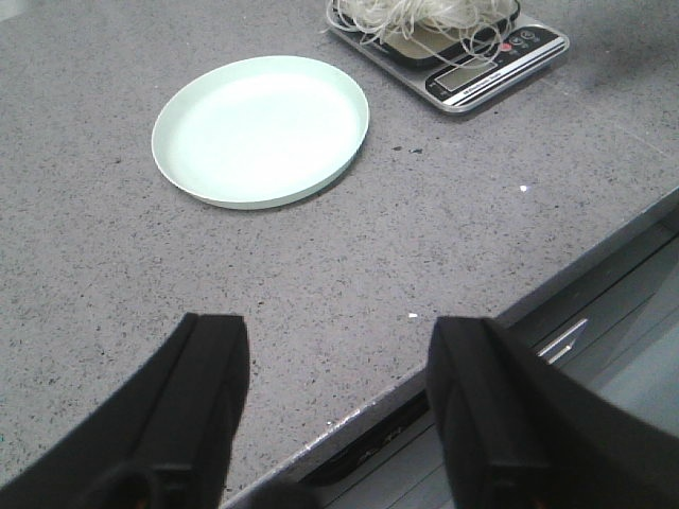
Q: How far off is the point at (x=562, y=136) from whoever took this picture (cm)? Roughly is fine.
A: 42 centimetres
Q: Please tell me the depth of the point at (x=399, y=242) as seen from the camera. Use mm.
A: 373 millimetres
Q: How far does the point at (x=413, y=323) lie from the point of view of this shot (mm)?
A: 332 millimetres
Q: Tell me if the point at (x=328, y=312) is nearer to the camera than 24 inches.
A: yes
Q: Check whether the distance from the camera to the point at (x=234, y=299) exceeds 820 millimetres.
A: no
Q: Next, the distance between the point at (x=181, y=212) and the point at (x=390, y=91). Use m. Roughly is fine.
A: 0.22 metres
